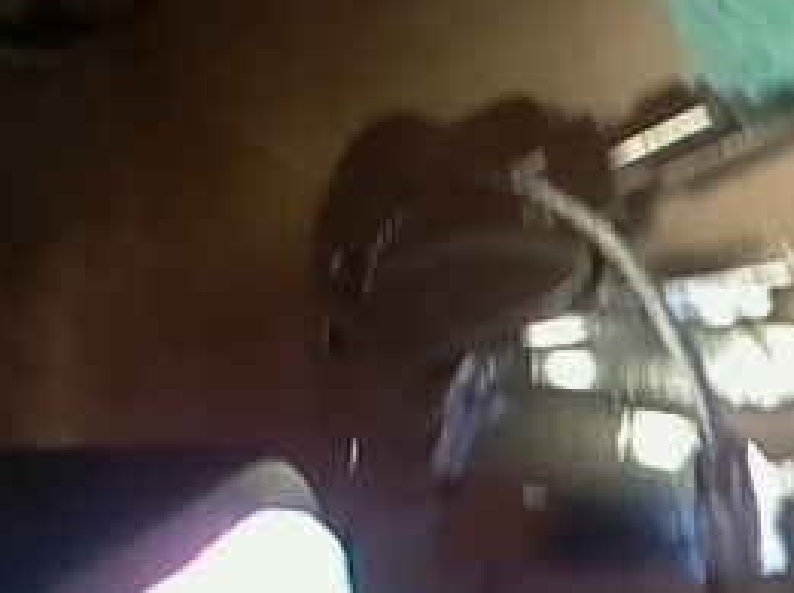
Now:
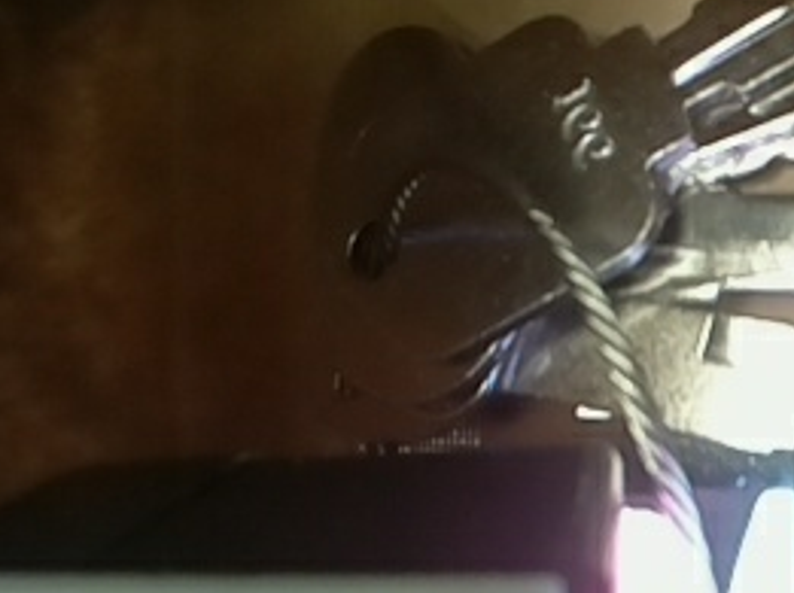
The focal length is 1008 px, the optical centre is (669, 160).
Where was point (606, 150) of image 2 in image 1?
moved
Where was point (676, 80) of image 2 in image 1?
moved
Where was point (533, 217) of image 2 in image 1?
moved
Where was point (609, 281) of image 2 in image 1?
moved
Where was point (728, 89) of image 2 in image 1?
moved
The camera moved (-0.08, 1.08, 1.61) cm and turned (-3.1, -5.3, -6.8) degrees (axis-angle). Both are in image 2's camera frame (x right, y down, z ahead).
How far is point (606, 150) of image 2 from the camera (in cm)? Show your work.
In image 1: it moved, so can't triangulate
Depth ≈ 7.8 cm
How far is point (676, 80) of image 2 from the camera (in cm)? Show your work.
In image 1: it moved, so can't triangulate
Depth ≈ 7.6 cm
